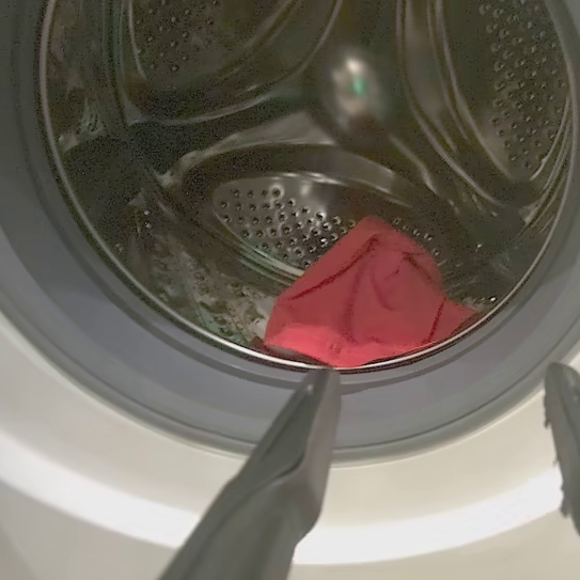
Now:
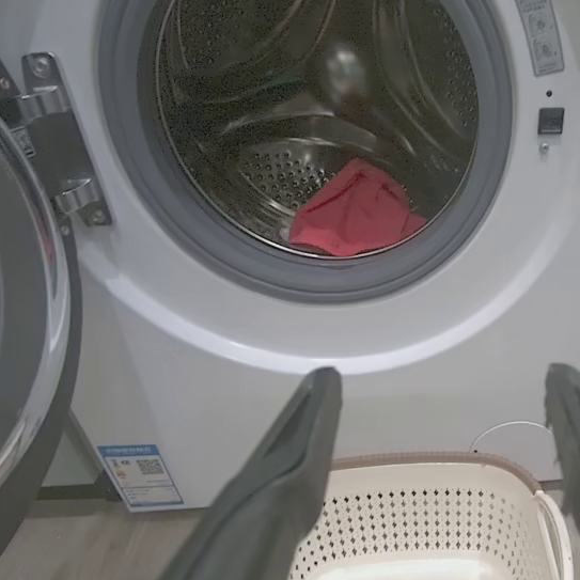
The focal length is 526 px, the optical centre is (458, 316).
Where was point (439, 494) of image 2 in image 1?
out of view
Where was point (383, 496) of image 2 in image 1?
out of view
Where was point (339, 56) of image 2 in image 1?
[347, 65]
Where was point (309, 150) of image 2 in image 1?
[306, 185]
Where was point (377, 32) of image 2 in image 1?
[402, 33]
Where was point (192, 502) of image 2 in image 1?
out of view
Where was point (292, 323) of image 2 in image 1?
hidden
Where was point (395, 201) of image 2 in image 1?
[424, 279]
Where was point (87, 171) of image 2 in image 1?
out of view
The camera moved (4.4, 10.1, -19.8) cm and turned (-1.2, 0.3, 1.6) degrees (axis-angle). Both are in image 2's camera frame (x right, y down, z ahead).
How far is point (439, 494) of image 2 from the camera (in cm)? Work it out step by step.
Same point in image 1: out of view, so can't triangulate
Depth ≈ 59.3 cm
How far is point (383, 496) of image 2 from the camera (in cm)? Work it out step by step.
Same point in image 1: out of view, so can't triangulate
Depth ≈ 59.1 cm
